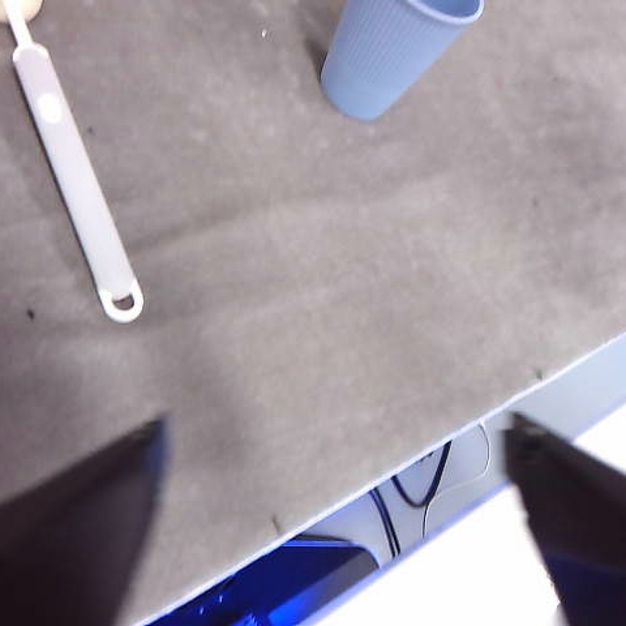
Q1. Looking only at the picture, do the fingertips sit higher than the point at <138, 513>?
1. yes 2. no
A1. 1.

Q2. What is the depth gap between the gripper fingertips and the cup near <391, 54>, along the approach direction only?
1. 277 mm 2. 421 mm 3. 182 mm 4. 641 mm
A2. 1.

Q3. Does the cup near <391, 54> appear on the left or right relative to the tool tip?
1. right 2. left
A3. 1.

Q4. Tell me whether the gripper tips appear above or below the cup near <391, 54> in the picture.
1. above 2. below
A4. 2.

